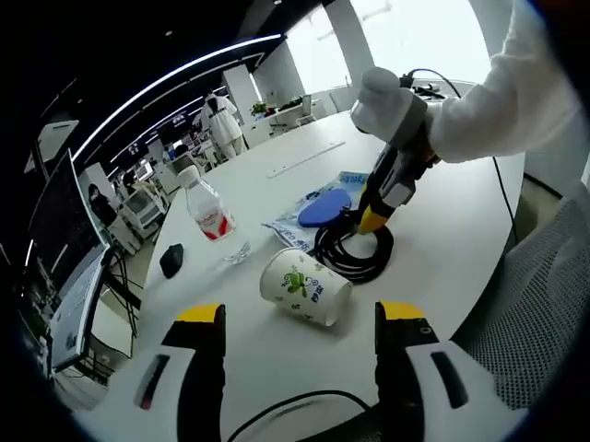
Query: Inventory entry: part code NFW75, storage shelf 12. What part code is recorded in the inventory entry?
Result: NFW75
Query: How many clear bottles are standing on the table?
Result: There is one clear bottle standing on the table.
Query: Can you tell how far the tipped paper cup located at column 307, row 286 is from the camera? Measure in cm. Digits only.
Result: 18
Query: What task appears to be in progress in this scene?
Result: Robotic grippers appear to be handling or tidying items on a white table, including a coil of black cable.
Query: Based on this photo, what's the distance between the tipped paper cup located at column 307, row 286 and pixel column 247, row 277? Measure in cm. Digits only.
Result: 14
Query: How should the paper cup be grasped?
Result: Gently, without crushing its sides.
